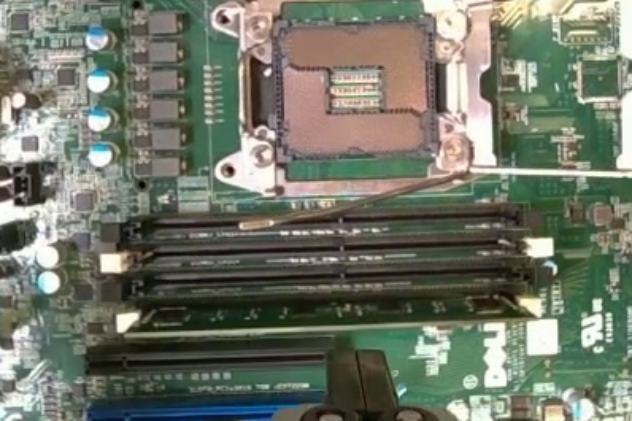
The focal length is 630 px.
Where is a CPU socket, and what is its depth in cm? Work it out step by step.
Location: (361, 104)
Edge pixels: (241, 94), (479, 86)
Size in pixels = √((479 - 241)² + (94 - 86)²) = 238 px
Physical size ≈ 8.6 cm
Depth = focal length · physical size / size in pixels = 630 · 8.6 / 238 = 22.8 cm
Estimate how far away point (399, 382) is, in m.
0.233
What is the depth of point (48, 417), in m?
0.232
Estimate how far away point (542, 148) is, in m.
0.234
